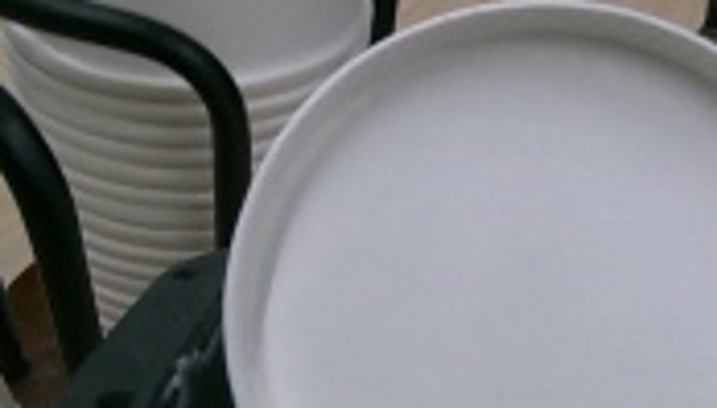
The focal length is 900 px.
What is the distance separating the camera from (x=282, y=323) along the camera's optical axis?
0.079 m

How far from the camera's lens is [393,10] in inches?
8.09

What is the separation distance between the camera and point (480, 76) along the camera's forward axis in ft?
0.267

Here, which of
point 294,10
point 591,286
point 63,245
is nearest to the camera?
point 591,286

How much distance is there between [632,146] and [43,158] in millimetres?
77

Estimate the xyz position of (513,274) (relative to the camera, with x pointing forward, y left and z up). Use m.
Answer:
(0.078, -0.014, -0.006)

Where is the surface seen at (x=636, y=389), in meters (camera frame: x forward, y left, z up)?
(0.074, -0.024, -0.016)

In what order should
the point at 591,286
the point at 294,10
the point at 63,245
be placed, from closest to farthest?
1. the point at 591,286
2. the point at 63,245
3. the point at 294,10

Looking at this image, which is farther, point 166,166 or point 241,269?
point 166,166

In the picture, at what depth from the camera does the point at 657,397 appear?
0.241 ft

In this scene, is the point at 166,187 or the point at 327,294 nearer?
the point at 327,294

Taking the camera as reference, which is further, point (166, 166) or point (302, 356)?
point (166, 166)

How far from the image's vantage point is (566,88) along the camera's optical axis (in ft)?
0.263

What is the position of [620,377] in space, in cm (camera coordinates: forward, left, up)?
(7.4, -2.2, -1.5)

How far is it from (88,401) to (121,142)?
0.338 ft

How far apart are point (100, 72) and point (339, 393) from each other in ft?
0.336

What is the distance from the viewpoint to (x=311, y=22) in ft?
0.557

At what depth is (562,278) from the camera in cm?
7.7

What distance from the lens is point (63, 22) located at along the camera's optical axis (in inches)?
5.52

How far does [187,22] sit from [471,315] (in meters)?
0.099

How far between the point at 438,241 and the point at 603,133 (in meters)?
0.018

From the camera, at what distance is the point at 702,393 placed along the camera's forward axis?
0.073 metres
